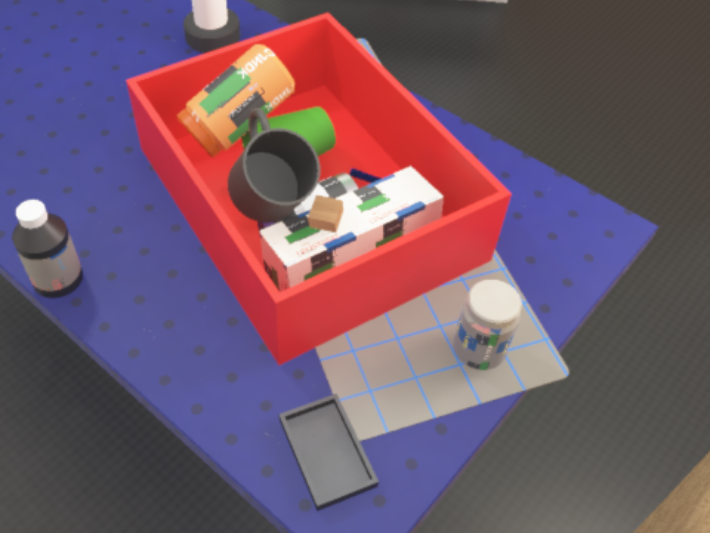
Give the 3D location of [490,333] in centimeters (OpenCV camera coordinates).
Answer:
(14.0, 7.0, 81.1)

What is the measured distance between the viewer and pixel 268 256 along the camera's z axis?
89.7cm

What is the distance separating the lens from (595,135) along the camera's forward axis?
2351mm

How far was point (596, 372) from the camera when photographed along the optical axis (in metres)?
1.84

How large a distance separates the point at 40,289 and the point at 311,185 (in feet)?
1.12

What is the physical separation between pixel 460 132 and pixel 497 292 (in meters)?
0.37

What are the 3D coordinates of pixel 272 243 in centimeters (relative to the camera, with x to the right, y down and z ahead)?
(-9.3, -2.6, 87.4)

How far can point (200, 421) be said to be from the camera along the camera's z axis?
818mm

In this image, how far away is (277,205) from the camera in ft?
2.75

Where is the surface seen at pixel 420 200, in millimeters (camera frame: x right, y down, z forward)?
(78, -78, 922)

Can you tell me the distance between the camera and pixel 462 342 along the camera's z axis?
0.85m

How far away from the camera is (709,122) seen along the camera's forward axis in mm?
2411

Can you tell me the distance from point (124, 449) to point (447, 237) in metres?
1.08

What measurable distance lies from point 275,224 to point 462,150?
236 mm

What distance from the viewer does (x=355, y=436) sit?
2.629 ft

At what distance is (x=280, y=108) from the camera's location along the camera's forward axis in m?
1.12
